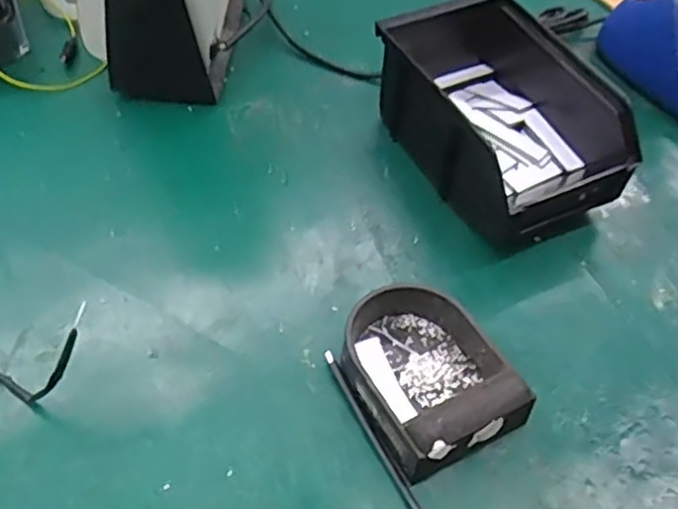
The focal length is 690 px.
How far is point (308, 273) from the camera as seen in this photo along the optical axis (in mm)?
440

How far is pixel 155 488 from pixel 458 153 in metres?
0.270

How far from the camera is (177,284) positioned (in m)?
0.430

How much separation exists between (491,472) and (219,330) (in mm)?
176

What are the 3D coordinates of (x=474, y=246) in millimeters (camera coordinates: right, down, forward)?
(89, -5, 462)

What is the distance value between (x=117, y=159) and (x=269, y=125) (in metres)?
0.115

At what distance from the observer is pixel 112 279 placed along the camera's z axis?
0.431 m

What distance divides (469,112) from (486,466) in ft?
0.834

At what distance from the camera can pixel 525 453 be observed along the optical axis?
0.373 m

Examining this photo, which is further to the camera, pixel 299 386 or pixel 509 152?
pixel 509 152

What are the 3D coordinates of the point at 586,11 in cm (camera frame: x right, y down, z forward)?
(20.1, -19.7, 59.3)

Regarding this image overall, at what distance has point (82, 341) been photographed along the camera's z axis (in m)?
0.402

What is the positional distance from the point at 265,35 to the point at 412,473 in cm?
38.5

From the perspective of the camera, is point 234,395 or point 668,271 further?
point 668,271

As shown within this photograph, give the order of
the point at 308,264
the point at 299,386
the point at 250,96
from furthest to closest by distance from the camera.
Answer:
the point at 250,96
the point at 308,264
the point at 299,386

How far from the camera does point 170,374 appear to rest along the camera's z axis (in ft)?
1.282

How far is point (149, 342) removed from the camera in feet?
1.326

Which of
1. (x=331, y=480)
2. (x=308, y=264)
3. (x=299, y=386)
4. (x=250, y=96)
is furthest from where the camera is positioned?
(x=250, y=96)

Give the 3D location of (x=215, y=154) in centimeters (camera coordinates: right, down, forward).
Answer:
(-9.1, -7.2, 50.5)

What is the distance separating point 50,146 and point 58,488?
0.855ft

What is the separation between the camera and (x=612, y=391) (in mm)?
397

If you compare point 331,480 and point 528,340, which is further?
point 528,340

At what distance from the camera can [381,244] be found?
45.9 cm
